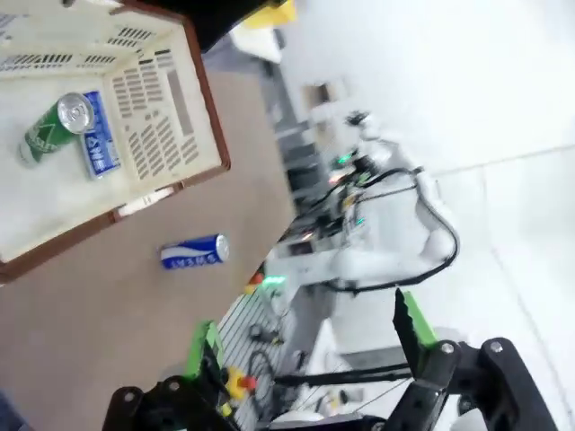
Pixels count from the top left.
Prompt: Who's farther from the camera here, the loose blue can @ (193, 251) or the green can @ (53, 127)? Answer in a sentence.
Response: The loose blue can lies farther out.

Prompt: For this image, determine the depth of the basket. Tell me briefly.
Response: About 47.4 cm from the camera.

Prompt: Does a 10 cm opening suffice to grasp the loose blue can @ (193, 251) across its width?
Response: yes

